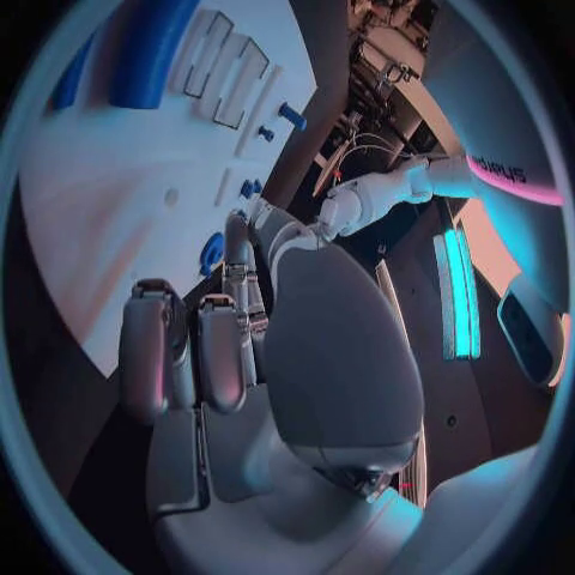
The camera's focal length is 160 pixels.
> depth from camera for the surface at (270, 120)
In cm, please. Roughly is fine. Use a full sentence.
From the viewpoint of this photo, the surface at (270, 120) is 19cm away.
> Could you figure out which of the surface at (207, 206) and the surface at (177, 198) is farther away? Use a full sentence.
Seen from the camera, of the surface at (207, 206) and the surface at (177, 198) the further one is the surface at (207, 206).
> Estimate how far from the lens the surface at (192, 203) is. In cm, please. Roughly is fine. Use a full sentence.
The depth of the surface at (192, 203) is 17cm.
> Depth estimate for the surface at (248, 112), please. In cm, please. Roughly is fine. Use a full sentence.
The camera sees the surface at (248, 112) at a depth of 15cm.
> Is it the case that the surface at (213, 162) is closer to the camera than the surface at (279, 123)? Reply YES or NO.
YES
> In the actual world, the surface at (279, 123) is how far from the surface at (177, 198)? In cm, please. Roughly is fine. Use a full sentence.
The estimated distance from the surface at (177, 198) to the surface at (279, 123) is 19cm.
